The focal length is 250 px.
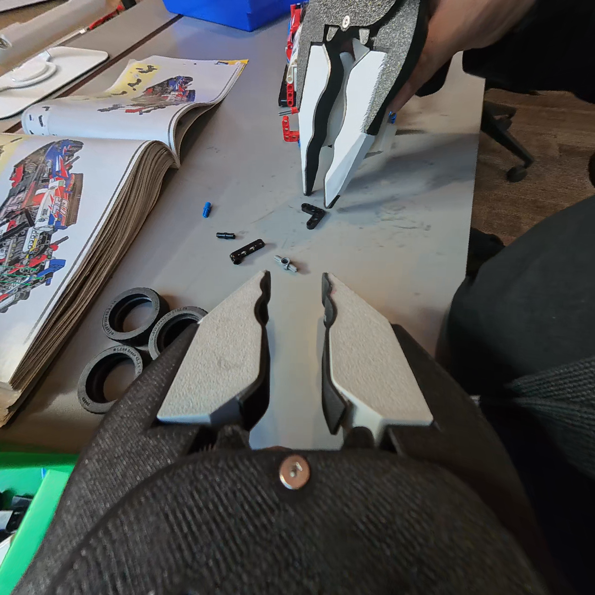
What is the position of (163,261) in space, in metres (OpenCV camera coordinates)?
(-0.117, -0.031, 0.218)

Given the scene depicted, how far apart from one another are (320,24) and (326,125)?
0.192ft

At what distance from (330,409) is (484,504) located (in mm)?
38

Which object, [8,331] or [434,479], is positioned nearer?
[434,479]

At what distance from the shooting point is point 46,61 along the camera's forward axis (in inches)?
17.50

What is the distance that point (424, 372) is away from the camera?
0.075m

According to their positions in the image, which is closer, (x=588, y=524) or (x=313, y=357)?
(x=588, y=524)

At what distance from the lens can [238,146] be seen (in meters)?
0.290

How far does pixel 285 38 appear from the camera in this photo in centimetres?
42.4

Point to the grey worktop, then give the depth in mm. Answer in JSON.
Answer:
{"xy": [402, 257], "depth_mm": 201}

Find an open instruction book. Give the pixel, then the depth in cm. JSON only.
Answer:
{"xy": [80, 199], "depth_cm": 21.7}

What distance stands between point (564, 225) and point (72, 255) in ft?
1.071

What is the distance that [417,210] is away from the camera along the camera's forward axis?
222mm

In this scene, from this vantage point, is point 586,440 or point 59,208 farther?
point 59,208

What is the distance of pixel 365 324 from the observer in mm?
93

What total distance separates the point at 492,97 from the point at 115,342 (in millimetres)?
2130

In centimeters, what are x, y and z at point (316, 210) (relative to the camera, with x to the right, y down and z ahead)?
(1.8, -8.0, 22.8)

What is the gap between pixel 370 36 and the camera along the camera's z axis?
153 millimetres

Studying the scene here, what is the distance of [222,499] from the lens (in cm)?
4.6
